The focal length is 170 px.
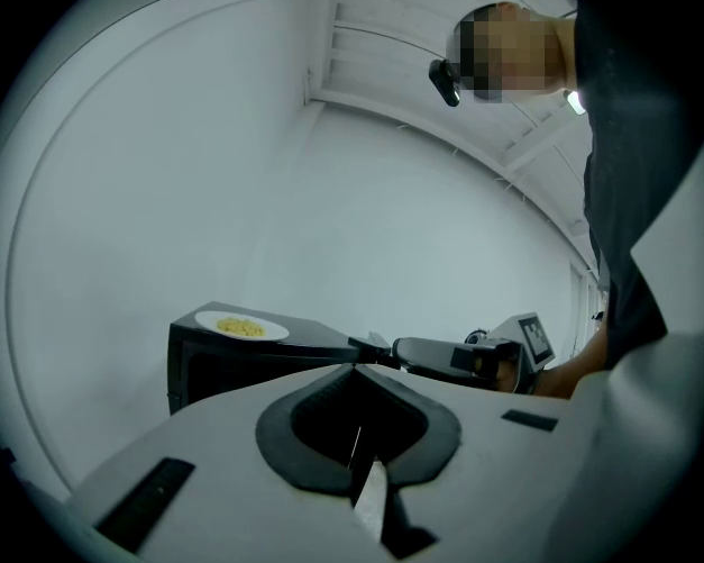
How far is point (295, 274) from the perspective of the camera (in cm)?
94.6

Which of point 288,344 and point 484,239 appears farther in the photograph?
point 484,239

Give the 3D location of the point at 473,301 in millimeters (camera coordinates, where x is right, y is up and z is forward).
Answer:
(910, -153, 1110)

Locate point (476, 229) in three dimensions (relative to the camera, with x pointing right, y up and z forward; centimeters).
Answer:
(103.0, 42.7, 118.3)

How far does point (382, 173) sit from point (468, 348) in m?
1.282

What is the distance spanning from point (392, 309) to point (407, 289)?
0.526 feet

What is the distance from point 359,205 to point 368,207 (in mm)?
61

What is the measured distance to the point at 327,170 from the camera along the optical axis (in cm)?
103.3

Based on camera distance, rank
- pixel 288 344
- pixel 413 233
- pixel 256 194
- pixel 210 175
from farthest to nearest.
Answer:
pixel 413 233, pixel 256 194, pixel 210 175, pixel 288 344

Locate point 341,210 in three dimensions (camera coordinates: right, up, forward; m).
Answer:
(-0.064, 0.449, 1.022)

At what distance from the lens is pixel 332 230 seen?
1.001 metres

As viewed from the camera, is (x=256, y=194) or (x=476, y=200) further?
(x=476, y=200)

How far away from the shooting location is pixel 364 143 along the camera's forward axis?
109.9 centimetres

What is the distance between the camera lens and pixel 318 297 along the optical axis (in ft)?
3.132

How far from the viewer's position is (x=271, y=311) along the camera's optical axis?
2.961 feet

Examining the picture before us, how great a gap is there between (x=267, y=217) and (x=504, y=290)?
6.265 ft

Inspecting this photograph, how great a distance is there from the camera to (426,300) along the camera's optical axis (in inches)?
41.38

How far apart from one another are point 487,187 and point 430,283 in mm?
1263

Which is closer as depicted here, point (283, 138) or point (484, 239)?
point (283, 138)

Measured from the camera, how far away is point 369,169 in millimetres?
1082

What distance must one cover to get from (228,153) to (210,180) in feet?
0.542

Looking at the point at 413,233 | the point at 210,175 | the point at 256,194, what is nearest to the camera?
the point at 210,175

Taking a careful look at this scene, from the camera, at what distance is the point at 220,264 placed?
747 millimetres
